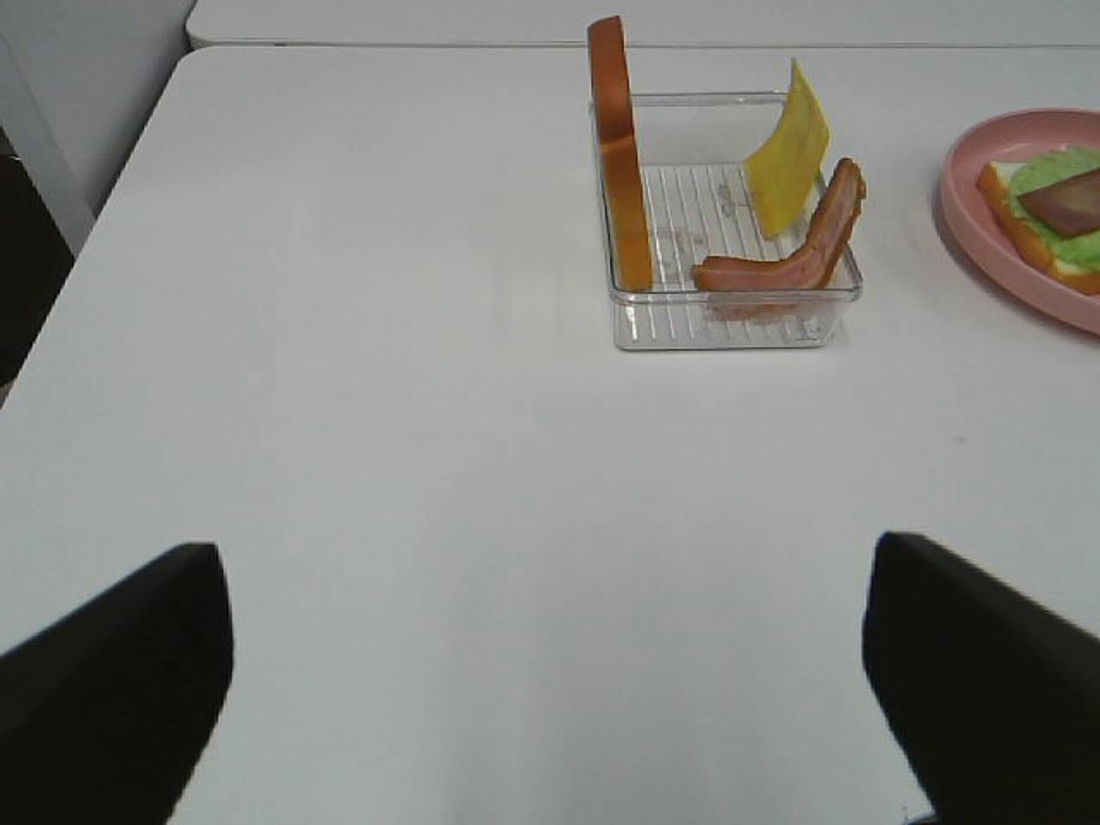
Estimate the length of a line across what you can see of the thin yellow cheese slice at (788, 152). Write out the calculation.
True span ≈ 8.4 cm
Opposite edges: (758, 219), (816, 94)
Span in pixels = √((816 − 758)² + (219 − 94)²) = 138 px
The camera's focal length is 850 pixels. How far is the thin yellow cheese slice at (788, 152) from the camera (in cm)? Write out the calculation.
Distance from the camera = focal length × true span ÷ span in pixels = 850 × 8.4 ÷ 138 = 51.7 cm
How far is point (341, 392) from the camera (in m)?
0.46
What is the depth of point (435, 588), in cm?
38.4
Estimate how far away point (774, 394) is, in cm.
46.3
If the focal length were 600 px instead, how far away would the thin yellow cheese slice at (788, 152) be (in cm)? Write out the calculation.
Distance from the camera = focal length × true span ÷ span in pixels = 600 × 8.4 ÷ 138 = 36.5 cm
